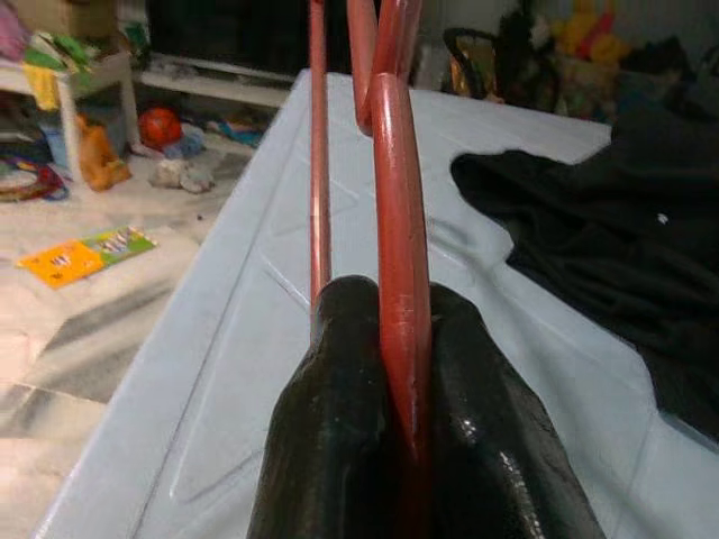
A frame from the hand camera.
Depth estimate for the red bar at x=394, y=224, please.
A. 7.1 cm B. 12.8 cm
A

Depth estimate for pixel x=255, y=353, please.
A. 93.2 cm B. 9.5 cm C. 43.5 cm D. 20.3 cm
D

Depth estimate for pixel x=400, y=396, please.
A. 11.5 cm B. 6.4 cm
B

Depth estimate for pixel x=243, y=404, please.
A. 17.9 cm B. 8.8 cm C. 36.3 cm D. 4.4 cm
A

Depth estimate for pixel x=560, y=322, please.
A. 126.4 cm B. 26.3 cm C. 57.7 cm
B

